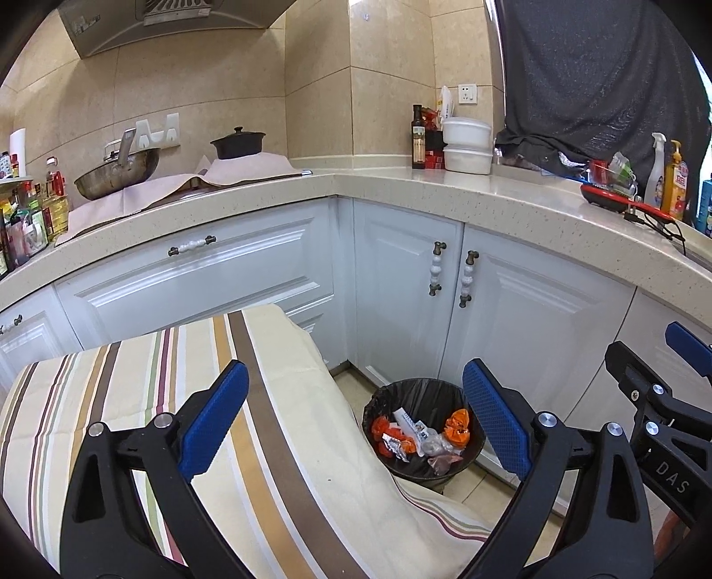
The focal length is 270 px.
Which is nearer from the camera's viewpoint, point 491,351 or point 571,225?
point 571,225

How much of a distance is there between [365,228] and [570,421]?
68.3cm

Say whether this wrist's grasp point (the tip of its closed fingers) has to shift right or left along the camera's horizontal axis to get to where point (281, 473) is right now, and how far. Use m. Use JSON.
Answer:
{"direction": "left", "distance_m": 0.078}

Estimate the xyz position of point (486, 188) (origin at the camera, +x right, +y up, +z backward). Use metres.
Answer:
(0.241, 0.186, -0.450)

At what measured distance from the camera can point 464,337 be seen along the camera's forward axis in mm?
569

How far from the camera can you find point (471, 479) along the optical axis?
65.2cm

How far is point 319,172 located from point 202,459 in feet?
2.725

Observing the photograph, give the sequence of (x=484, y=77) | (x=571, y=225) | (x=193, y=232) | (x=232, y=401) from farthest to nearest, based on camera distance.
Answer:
(x=484, y=77)
(x=193, y=232)
(x=571, y=225)
(x=232, y=401)

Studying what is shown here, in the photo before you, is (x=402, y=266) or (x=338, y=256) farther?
(x=338, y=256)

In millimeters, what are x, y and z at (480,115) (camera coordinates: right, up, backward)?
(475, 663, -826)

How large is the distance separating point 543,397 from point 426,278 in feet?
1.227

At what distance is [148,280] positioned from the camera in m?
0.504

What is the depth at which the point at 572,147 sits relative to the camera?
620mm

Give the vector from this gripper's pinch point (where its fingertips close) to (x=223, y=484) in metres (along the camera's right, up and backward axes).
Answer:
(-0.140, -0.171, -0.076)

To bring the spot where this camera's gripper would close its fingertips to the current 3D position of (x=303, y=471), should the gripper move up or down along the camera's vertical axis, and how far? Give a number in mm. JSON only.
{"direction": "down", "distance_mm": 154}

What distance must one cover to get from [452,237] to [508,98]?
824 millimetres

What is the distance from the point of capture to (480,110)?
0.817 m

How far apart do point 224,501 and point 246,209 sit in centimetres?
57.9

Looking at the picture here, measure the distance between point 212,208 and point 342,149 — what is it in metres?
0.505

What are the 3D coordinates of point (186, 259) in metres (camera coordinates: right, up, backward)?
(-0.401, 0.066, -0.554)

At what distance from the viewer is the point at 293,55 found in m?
0.861

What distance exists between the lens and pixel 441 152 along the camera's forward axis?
2.889 ft

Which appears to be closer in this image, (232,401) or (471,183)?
(232,401)

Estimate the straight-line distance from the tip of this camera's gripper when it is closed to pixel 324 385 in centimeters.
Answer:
24.0

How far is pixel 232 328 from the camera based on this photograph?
1.510 ft

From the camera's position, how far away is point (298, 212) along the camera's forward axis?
0.704m

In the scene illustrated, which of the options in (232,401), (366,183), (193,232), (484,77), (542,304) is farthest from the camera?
(484,77)
